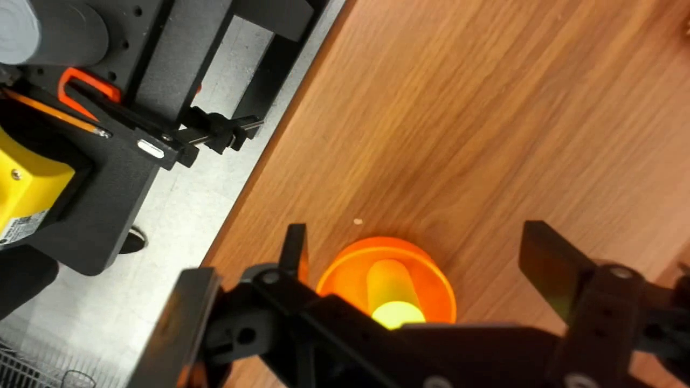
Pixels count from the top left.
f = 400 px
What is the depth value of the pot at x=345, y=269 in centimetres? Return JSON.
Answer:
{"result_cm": 27}
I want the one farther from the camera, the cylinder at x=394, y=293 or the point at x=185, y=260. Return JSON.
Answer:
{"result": "point at x=185, y=260"}
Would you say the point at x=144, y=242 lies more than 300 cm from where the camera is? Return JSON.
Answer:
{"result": false}
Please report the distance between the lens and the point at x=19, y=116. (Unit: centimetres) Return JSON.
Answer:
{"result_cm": 31}
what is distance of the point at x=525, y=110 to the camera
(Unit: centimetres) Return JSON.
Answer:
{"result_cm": 24}
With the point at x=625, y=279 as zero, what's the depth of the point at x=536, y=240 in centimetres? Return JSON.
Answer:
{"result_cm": 4}
